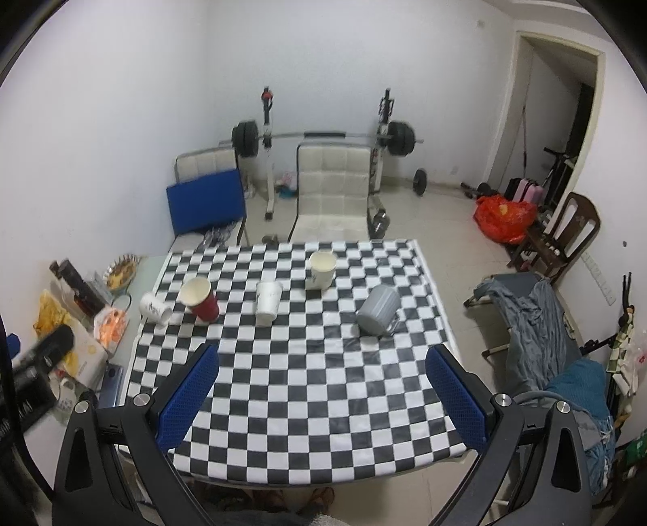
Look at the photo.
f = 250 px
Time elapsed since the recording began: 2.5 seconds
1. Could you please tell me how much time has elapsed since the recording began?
2.5 seconds
2. How much distance separates the camera from the red cup at <200, 298> in centimetres? Roughly is fine. Spell it out.
fifty-six centimetres
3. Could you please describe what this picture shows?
A robot's or hand-held gripper's black and blue jaws are seen over a table with a black-and-white checkered top holding several cups, in a white-walled room with chairs, weights and assorted household items.
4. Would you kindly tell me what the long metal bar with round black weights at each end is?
It is a barbell resting on a rack.
5. In this picture, how far from the camera is the white paper cup at <268, 302> in centimetres? Roughly is fine. Spell it out.
sixty-one centimetres
6. Which lies at the greater depth: the checkered table at <307, 376> or point <206, 151>?
point <206, 151>
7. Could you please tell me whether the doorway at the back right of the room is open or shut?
It is open.
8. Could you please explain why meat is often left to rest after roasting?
Resting helps the meat hold on to its juices when it is sliced.
